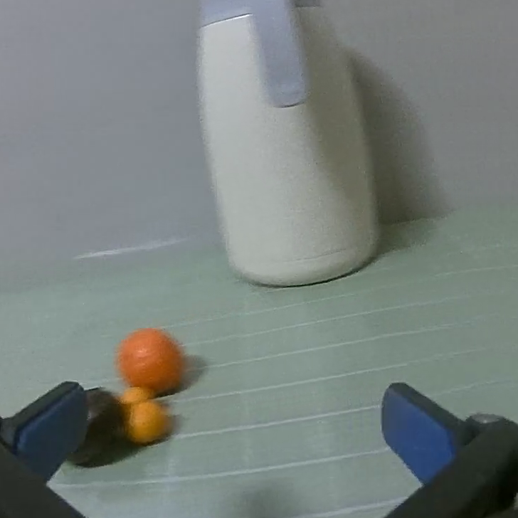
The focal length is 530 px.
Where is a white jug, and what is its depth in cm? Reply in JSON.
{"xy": [285, 136], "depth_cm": 37.4}
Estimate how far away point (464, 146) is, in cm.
50.2
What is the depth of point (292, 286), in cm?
42.3
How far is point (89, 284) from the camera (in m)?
0.520
